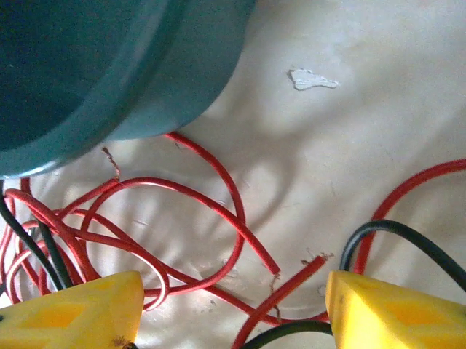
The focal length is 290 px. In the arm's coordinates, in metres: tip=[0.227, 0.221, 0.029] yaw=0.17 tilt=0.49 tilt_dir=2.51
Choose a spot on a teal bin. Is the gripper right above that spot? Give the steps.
Teal bin: at (95, 72)
Going straight down, the gripper lands at: (253, 261)
Gap right in the picture ≈ -0.070 m
Gap up in the picture ≈ 0.077 m
Picture right, in the arm's axes = (cos(yaw), sin(yaw)) = (cos(0.17), sin(0.17)) = (0.986, 0.169)
Picture up, in the arm's axes = (-sin(yaw), cos(yaw)) = (-0.169, 0.986)
Move = gap right × picture right + gap up × picture up = -0.070 × (0.986, 0.169) + 0.077 × (-0.169, 0.986) = (-0.082, 0.064) m
Target = tip + move = (0.227, 0.221) + (-0.082, 0.064) = (0.145, 0.285) m
Length of the move = √((-0.082)² + 0.064²) = 0.104 m
Lined up (within 0.02 m)? 0.104 ≥ 0.02, so no
